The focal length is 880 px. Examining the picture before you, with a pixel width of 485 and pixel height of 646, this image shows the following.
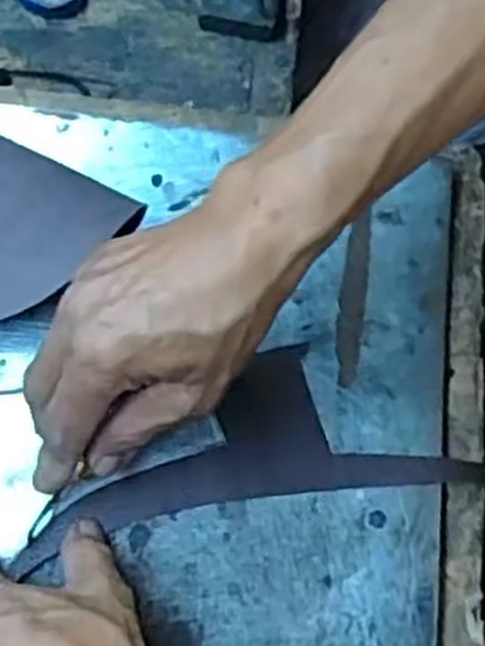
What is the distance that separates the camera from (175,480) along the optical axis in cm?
42.4

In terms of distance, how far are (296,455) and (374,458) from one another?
3.7 cm

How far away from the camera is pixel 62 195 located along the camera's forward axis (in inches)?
16.92

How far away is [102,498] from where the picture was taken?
16.48 inches

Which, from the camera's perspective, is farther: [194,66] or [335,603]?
[194,66]

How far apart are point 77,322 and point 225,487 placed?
121 mm

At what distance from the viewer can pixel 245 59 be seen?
0.576 m

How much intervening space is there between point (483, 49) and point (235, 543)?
0.241 meters

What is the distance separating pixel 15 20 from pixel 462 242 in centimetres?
32.8

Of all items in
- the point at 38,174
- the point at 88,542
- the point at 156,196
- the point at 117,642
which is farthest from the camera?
the point at 156,196

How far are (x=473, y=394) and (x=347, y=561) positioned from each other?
108 mm

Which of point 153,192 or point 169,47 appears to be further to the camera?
point 169,47

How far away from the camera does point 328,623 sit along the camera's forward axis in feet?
1.327

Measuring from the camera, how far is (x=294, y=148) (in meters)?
0.357

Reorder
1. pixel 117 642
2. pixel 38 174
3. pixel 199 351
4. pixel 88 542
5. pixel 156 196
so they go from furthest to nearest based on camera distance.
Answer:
pixel 156 196 > pixel 38 174 > pixel 88 542 > pixel 199 351 > pixel 117 642

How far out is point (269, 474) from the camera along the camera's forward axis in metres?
0.428

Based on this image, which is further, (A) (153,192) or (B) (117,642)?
(A) (153,192)

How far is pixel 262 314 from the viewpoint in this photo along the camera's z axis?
35.9 cm

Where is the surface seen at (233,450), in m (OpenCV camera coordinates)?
(-0.005, 0.060, 0.430)

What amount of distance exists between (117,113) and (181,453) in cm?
20.9

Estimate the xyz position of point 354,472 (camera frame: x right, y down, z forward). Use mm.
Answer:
(52, 69, 429)

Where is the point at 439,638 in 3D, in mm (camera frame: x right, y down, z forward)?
(84, 133, 404)

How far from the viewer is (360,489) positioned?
0.427 meters
